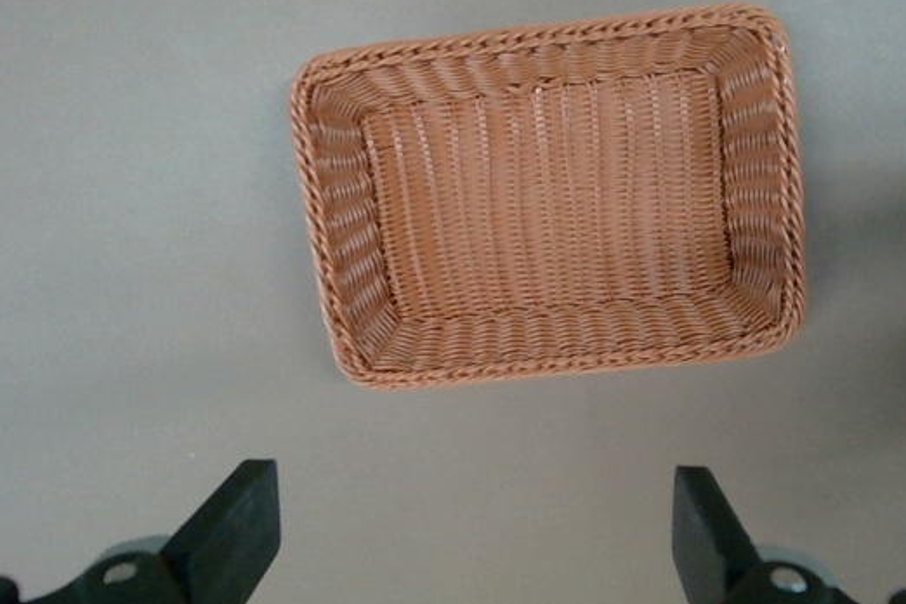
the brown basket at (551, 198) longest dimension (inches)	13.6
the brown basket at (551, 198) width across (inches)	9.6
